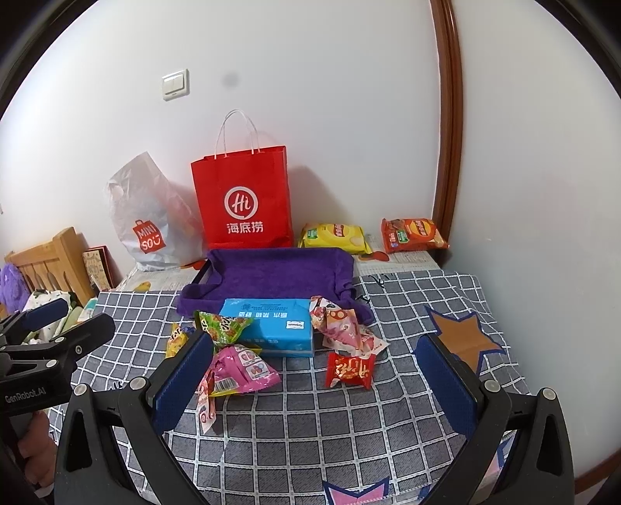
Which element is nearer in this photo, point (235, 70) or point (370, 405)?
point (370, 405)

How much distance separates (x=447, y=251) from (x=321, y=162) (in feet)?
1.613

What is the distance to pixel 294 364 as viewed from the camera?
0.350 metres

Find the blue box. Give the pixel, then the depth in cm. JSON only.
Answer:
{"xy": [272, 330], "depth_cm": 33.7}

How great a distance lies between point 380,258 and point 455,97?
538 millimetres

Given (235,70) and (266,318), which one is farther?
(235,70)

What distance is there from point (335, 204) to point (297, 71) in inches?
16.04

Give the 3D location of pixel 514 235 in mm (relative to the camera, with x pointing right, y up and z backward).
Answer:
(447, 65, -396)

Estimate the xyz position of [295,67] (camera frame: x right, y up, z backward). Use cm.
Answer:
(-5.2, 52.5, -47.6)

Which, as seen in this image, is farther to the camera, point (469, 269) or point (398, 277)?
point (469, 269)

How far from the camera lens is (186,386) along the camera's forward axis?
0.075 metres

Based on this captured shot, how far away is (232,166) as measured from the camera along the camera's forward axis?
488 mm

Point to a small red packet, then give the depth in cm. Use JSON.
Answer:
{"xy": [349, 369], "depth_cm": 31.3}

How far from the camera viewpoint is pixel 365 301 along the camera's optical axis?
46.4 centimetres

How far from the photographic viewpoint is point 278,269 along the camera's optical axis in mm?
560

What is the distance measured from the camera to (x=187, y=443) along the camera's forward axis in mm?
222

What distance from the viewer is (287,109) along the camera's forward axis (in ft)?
1.773

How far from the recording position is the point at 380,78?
0.497 meters

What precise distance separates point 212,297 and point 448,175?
72.7 centimetres
